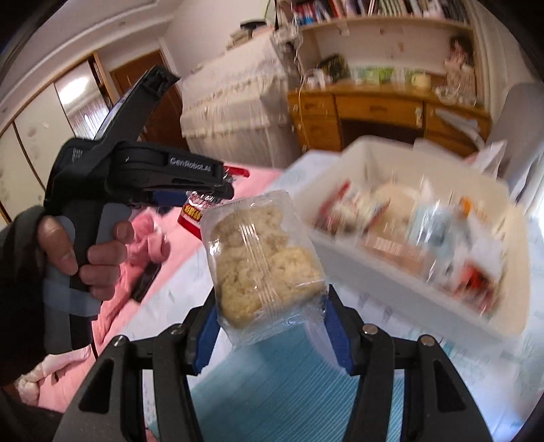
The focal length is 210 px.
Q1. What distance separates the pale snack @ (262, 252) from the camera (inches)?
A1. about 4.5in

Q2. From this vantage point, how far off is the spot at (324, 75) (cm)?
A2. about 104.9cm

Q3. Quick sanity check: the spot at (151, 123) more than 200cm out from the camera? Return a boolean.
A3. true

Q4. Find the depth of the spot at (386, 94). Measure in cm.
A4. about 71.7cm

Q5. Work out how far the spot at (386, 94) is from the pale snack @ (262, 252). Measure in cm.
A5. about 105.9cm

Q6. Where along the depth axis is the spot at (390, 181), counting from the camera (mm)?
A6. about 342mm

